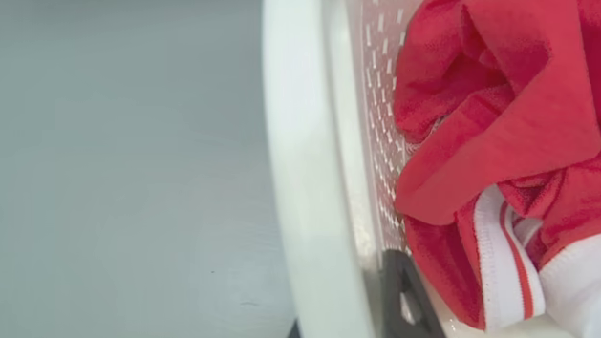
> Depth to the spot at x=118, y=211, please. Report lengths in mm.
Approx. 259 millimeters
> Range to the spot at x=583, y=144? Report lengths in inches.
Approx. 5.3 inches
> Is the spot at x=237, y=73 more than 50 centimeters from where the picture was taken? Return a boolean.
False
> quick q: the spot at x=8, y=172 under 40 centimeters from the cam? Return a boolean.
True
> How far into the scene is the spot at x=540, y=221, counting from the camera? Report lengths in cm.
Approx. 16.1 centimeters
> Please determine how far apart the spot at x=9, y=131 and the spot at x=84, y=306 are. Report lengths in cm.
Approx. 10.3 centimeters
